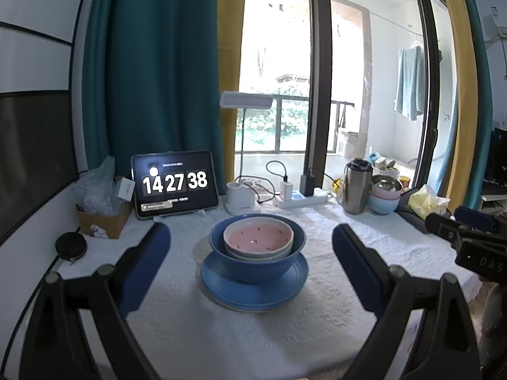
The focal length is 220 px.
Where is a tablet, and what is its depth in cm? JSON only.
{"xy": [173, 182], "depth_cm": 58.4}
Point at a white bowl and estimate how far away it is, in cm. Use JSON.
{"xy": [253, 237], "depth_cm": 40.4}
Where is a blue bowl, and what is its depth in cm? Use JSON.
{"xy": [249, 272], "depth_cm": 29.6}
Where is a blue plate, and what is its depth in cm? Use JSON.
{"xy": [232, 293], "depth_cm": 31.8}
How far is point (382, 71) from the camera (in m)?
2.080
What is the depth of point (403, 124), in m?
2.221
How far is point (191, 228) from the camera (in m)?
0.526
